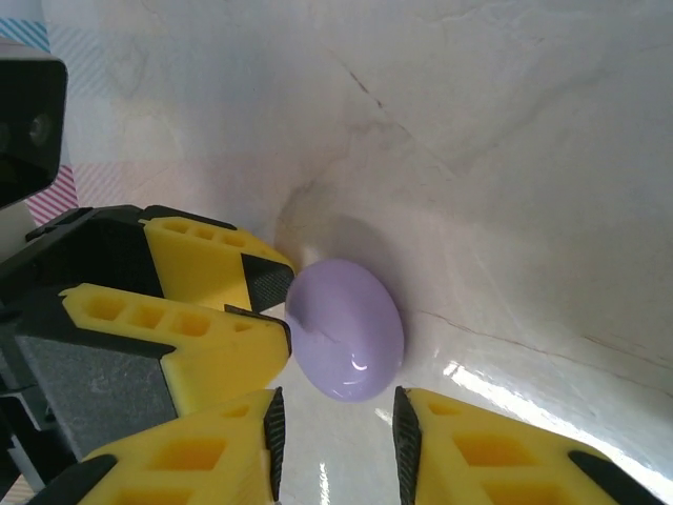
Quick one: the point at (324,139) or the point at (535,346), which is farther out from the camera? point at (324,139)
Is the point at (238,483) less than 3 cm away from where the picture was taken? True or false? False.
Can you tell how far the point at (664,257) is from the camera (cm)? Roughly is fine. 8
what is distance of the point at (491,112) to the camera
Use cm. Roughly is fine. 10
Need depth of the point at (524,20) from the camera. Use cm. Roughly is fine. 9
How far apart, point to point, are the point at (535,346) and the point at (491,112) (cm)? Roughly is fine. 6
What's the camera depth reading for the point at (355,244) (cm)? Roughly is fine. 15
